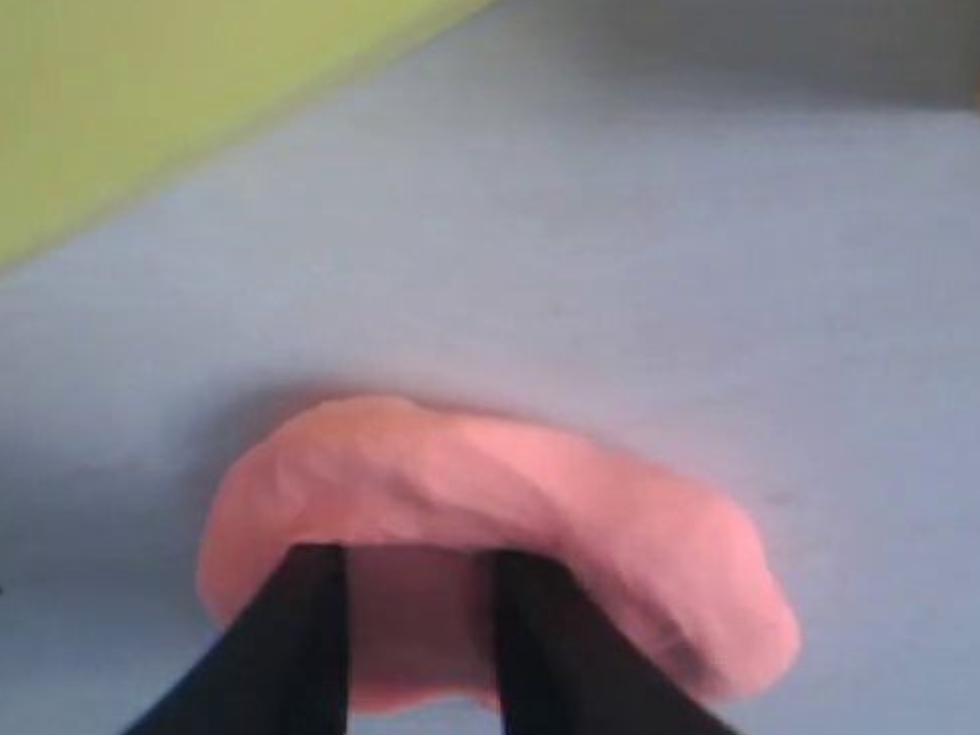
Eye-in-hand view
- How much should the end effector move right or left, up or down, and forward or back to get to the clay near (412, 486), in millimetres? Roughly is fine.
- Left: 2 mm, up: 18 mm, back: 1 mm.
